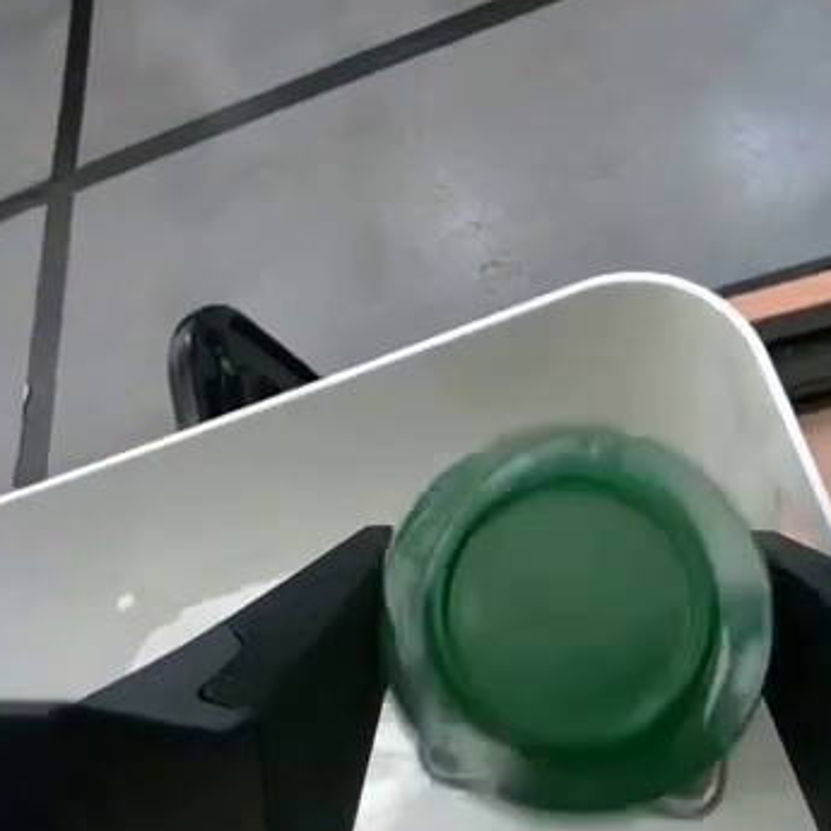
Find: distance between gripper tips and the green-lidded jar located at (581, 591). I need it in metres.
0.024m.
